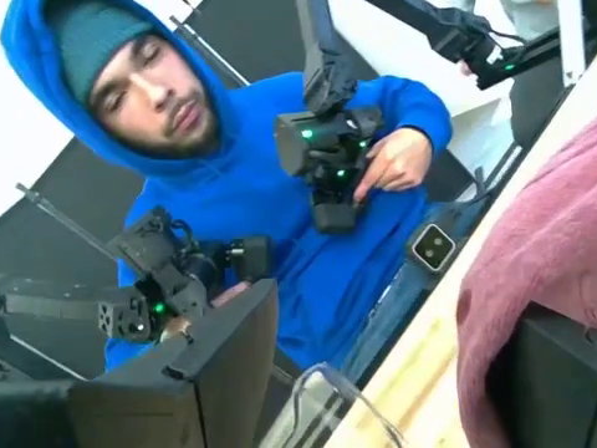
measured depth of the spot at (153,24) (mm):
590
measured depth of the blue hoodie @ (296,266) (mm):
704
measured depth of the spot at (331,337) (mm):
701
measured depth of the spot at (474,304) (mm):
93
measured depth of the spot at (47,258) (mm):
2290
